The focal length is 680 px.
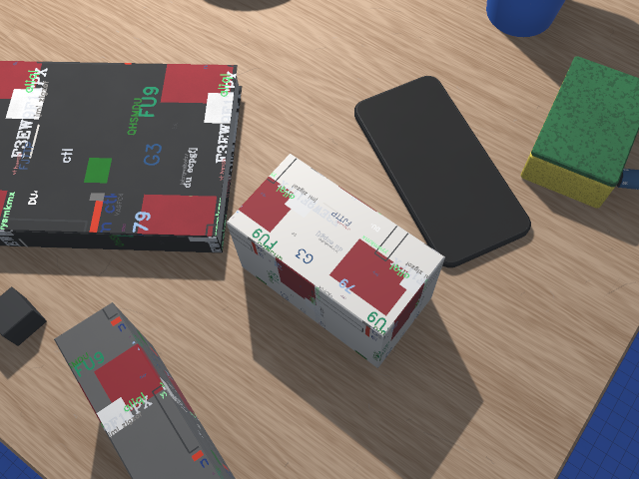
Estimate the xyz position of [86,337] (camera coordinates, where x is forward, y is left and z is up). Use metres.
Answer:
(0.374, 0.128, -0.054)

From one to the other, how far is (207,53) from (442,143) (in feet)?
0.69

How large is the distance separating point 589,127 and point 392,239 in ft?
0.59

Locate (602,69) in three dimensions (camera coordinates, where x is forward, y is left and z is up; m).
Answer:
(0.502, -0.208, 0.125)

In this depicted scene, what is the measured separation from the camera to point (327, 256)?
40.9cm

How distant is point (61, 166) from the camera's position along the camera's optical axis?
49.6 cm

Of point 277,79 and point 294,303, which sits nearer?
point 294,303

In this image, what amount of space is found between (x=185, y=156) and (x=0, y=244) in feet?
0.49

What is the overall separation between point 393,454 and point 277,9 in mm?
377

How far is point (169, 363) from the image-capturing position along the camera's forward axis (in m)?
0.46

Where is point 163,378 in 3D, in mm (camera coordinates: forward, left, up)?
(386, 88, -79)

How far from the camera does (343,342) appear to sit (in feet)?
1.51

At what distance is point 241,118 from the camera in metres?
0.54

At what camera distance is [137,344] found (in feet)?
1.22

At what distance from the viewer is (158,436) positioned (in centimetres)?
35.1

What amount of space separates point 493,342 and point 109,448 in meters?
0.26

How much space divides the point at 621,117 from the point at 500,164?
0.290 ft

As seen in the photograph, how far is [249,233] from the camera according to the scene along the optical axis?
0.42 m

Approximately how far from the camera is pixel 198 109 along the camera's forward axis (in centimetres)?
51.3
